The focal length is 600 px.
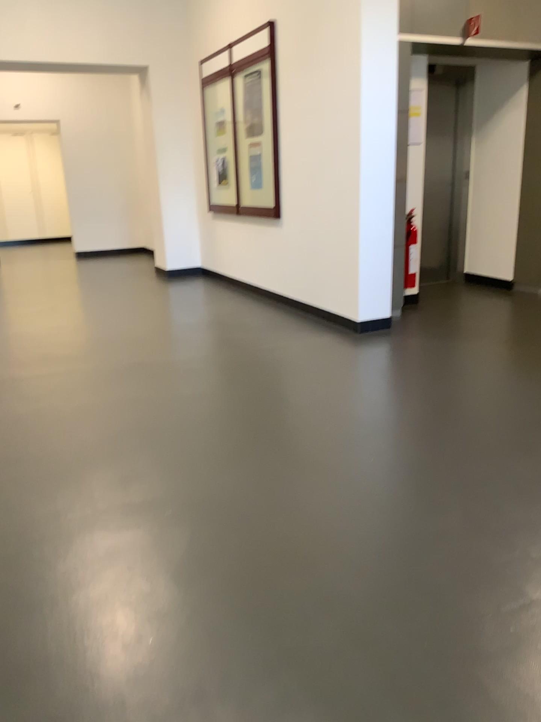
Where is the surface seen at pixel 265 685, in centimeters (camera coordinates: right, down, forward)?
(-1, 79, 143)

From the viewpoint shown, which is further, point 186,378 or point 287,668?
point 186,378

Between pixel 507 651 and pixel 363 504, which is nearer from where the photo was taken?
pixel 507 651

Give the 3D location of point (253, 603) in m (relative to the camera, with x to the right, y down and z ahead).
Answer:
(-0.04, 0.72, 1.72)

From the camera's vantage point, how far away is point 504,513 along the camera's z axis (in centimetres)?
212

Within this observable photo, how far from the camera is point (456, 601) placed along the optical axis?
1695mm

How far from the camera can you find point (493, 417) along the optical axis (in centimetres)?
296

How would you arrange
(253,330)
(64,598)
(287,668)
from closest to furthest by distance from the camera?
1. (287,668)
2. (64,598)
3. (253,330)

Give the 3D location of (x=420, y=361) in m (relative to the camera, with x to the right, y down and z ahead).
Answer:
(0.97, 0.05, 3.87)

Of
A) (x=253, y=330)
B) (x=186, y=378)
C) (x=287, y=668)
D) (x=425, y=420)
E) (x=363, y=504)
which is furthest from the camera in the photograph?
(x=253, y=330)

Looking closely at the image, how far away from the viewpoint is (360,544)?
77.7 inches

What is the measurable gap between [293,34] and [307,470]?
12.1 feet

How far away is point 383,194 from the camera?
14.5 ft

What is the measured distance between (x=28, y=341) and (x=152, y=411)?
1.98m

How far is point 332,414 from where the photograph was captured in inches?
121

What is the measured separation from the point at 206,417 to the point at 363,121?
2.41 meters

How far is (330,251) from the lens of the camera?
15.5 feet

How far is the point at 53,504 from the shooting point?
2297 mm

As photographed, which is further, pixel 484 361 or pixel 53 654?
pixel 484 361

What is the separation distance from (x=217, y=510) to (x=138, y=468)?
1.68 ft

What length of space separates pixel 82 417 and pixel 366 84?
289cm

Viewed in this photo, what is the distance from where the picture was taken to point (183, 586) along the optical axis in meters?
1.80

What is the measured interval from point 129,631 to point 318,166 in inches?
151
